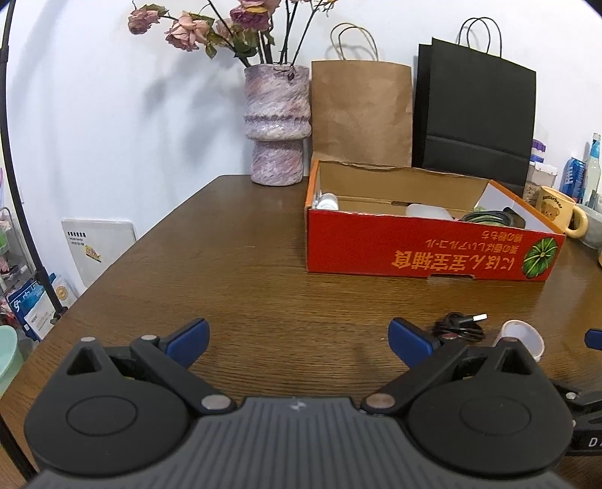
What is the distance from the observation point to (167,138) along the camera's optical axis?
2.063ft

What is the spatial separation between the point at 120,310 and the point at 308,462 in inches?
10.10

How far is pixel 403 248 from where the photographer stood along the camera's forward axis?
0.853ft

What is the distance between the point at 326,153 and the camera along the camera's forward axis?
1.803ft

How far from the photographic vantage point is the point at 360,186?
46.0cm

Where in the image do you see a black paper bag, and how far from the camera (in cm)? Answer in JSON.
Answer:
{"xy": [474, 113], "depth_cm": 40.8}

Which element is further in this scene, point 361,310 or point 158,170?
point 158,170

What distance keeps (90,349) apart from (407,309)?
0.781 feet

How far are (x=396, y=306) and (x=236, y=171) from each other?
53.6 centimetres

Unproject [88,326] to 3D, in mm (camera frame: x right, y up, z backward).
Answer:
(-200, -71, -204)

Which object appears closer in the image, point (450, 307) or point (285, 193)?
point (450, 307)

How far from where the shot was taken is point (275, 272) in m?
0.288

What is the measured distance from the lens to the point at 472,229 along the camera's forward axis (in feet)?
0.788

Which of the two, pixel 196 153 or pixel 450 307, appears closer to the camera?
pixel 450 307

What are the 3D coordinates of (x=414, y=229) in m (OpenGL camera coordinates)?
(0.108, 0.020, -0.247)

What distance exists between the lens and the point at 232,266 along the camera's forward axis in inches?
11.72

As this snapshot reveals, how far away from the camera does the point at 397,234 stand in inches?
9.95

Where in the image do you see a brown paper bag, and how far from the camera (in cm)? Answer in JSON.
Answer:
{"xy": [361, 113], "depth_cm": 49.0}

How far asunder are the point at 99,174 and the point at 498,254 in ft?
3.259
